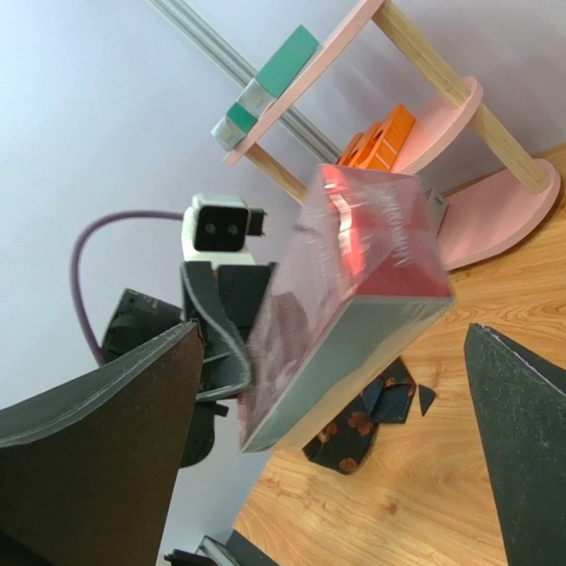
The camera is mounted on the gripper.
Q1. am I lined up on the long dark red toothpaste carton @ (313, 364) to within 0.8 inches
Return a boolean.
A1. false

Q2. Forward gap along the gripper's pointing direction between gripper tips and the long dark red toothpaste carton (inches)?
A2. ~0.7 inches

